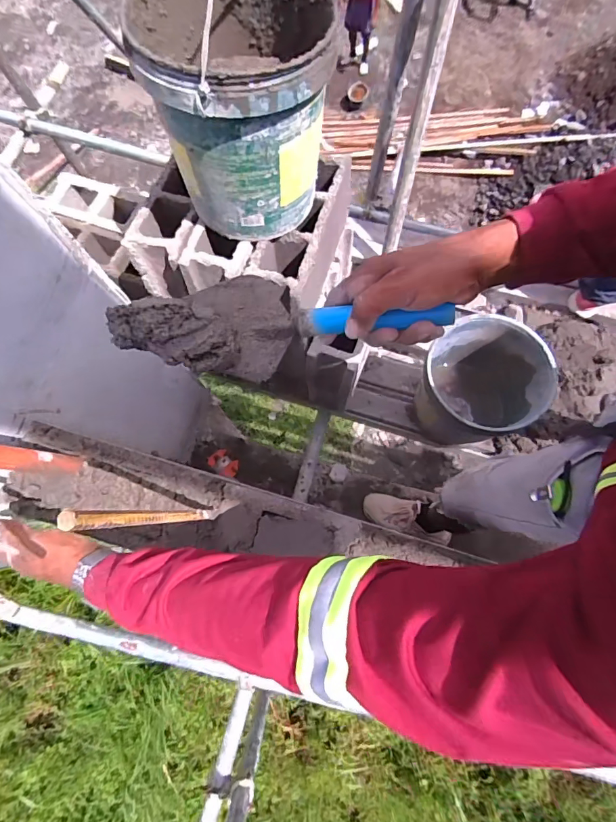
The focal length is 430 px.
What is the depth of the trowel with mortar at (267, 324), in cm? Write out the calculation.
Opposite edges: (108, 328), (454, 306)
True size ≈ 35.3 cm
Size in the image = √((454 - 108)² + (328 - 306)²) = 347 px
Depth = focal length · true size / size in the image = 430 · 35.3 / 347 = 43.7 cm
